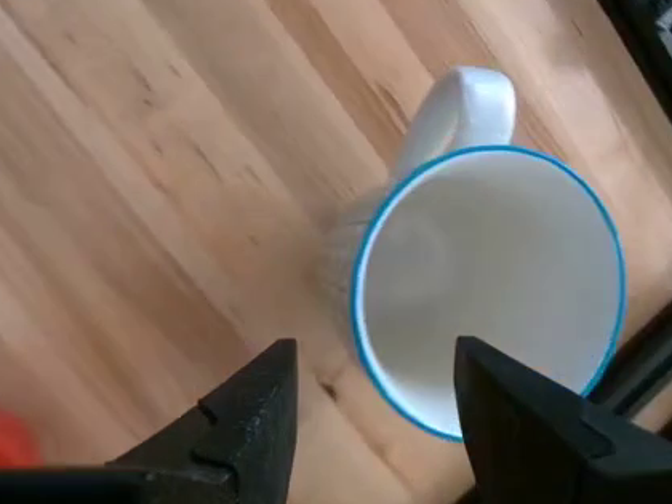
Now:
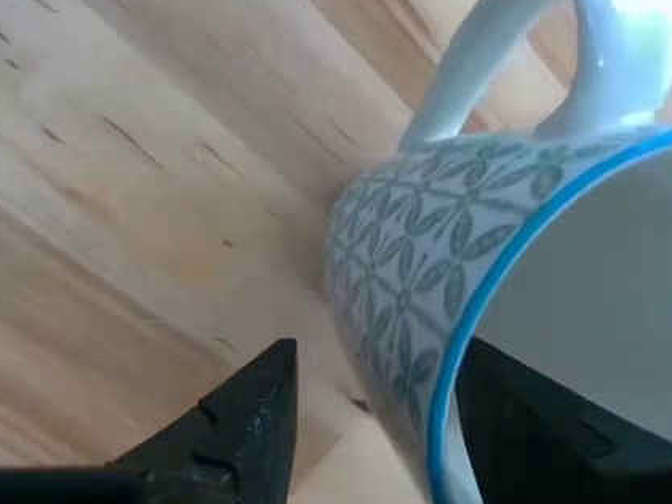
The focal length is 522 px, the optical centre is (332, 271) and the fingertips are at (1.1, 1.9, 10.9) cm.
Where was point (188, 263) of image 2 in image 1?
[223, 247]
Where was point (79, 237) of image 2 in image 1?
[157, 214]
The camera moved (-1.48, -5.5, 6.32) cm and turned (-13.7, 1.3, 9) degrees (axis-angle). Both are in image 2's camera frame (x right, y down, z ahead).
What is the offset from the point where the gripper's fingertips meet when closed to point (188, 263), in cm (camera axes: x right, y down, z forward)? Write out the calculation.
Match in image 1: (223, 247)
Lens distortion: small
With the camera's turn undone = (223, 247) rotated by (13.7, -1.3, -9) degrees = (194, 138)
Parallax in y = 138 - 263 = -125 px
Pixels from centre = 138 - 271 = -133 px
Depth = (focal length * move down - pixels from centre * move ahead) / parallax = (522 * (-5.5) - (-133) * 6.32) / (-125) = (-2871 - (-840.56)) / (-125) = -2030.44 / (-125) = 16.2 cm
Right of the camera = (x - centre x) * depth / focal length = (188 - 332) * 16.2 / 522 = -4.5 cm
Down from the camera = (y - centre y) * depth / focal length = (263 - 271) * 16.2 / 522 = -0.2 cm
From the fingertips = (right, down, depth) - fingertips = (-4.5, -0.2, 16.2) - (1.1, 1.9, 10.9) = (-5.6, -2.1, 5.3) cm
If I closed now, would that point be between the fingertips? no
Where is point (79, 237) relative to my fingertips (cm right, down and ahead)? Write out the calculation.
Match in image 1: (157, 214)
Lens distortion: small
With the camera's turn undone = (157, 214) rotated by (13.7, -1.3, -9) degrees = (117, 113)
Parallax in y = 113 - 237 = -124 px
Pixels from centre = 113 - 271 = -158 px
Depth = (focal length * move down - pixels from centre * move ahead) / parallax = (522 * (-5.5) - (-158) * 6.32) / (-124) = (-2871 - (-998.56)) / (-124) = -1872.44 / (-124) = 15.1 cm
Right of the camera = (x - centre x) * depth / focal length = (79 - 332) * 15.1 / 522 = -7.3 cm
Down from the camera = (y - centre y) * depth / focal length = (237 - 271) * 15.1 / 522 = -1.0 cm
From the fingertips = (right, down, depth) - fingertips = (-7.3, -1.0, 15.1) - (1.1, 1.9, 10.9) = (-8.4, -2.9, 4.2) cm
If I closed now, would that point be between the fingertips? no
